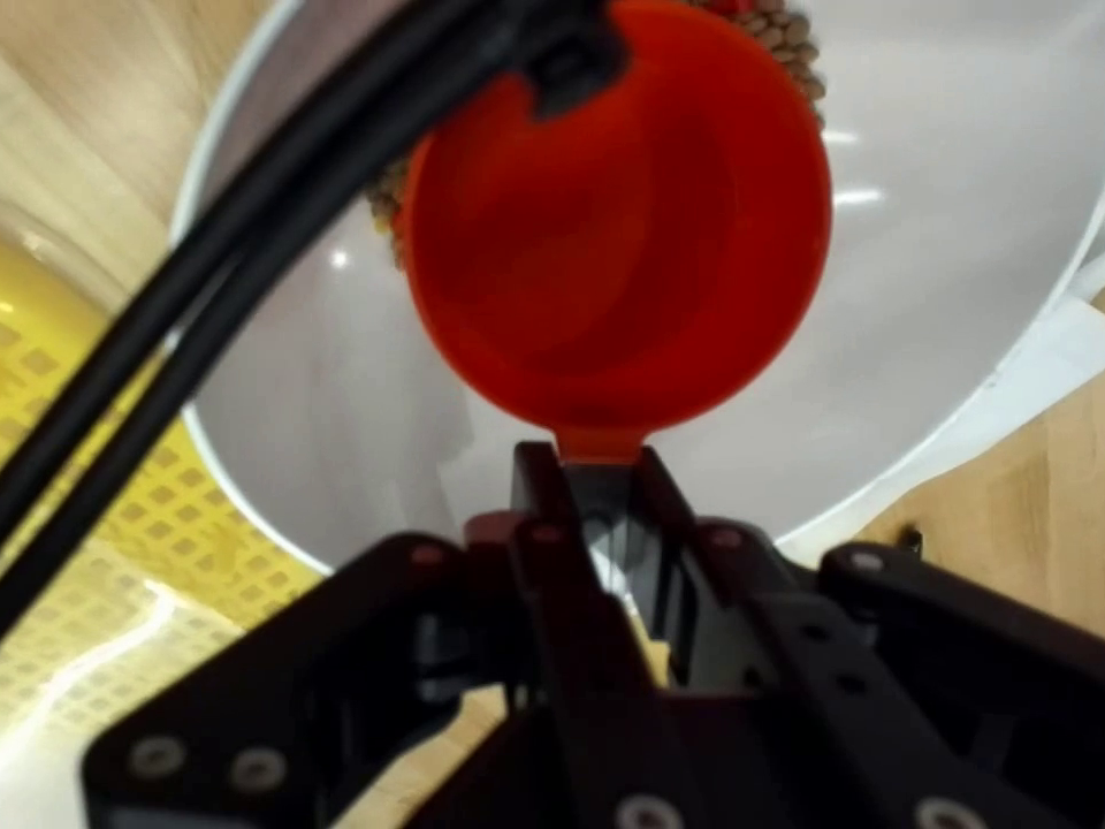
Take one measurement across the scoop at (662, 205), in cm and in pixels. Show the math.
Actual span: about 8.0 cm
Endpoints: (440, 353), (810, 108)
Apparent span = sqrt((810 - 440)^2 + (353 - 108)^2) = 444 px
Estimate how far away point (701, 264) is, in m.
0.181
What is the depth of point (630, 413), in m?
0.179
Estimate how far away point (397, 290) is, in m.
0.204
